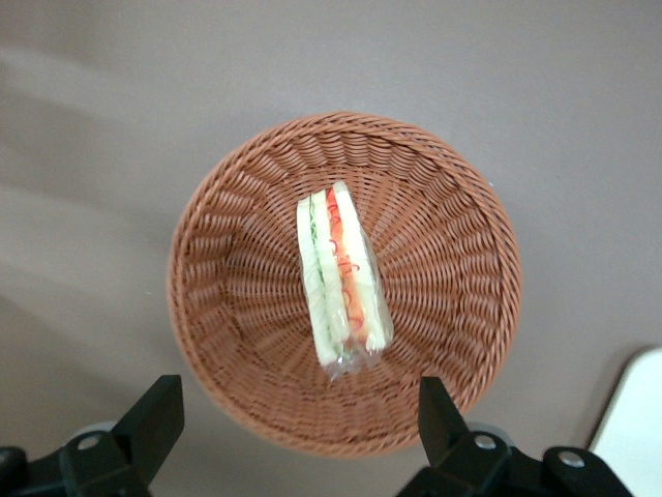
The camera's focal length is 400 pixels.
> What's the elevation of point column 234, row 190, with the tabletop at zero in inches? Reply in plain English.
Relative to the tabletop, the height of point column 234, row 190 is 1.6 inches.
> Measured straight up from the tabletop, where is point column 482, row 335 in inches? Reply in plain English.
Measured up from the tabletop, point column 482, row 335 is at 1.7 inches.
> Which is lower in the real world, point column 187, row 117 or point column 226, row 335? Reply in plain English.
The one that's lower is point column 187, row 117.
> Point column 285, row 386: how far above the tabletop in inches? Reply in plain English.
Point column 285, row 386 is 0.7 inches above the tabletop.
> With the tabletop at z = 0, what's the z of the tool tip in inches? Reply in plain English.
The tool tip's height over the tabletop is 8.9 inches.
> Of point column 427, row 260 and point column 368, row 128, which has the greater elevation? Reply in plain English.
Of point column 427, row 260 and point column 368, row 128, point column 368, row 128 is higher.
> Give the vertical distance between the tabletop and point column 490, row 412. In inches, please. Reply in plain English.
Point column 490, row 412 is 0.0 inches above the tabletop.
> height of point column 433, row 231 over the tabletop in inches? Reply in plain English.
Measured up from the tabletop, point column 433, row 231 is at 0.6 inches.
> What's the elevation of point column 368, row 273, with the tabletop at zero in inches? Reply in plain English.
Relative to the tabletop, the height of point column 368, row 273 is 3.9 inches.
